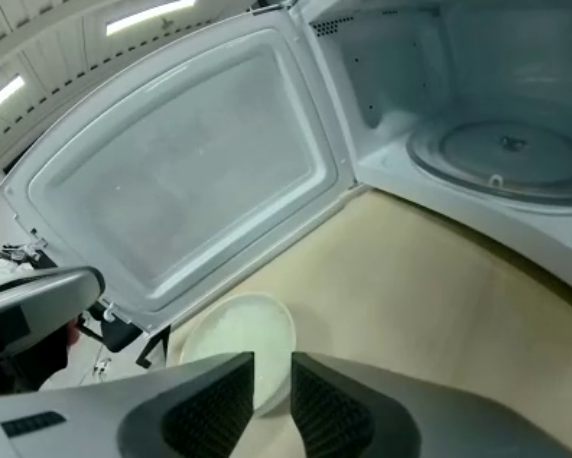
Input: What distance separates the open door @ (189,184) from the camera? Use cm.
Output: Approx. 21.9 cm.
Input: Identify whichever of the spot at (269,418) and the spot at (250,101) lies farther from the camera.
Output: The spot at (250,101).
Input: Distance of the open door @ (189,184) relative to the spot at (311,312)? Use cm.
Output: Approx. 18.3 cm.
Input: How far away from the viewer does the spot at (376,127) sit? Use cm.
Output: Approx. 28.1 cm.
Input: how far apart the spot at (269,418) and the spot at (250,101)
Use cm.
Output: Approx. 29.9 cm.
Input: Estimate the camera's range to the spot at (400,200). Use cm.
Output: Approx. 26.7 cm.
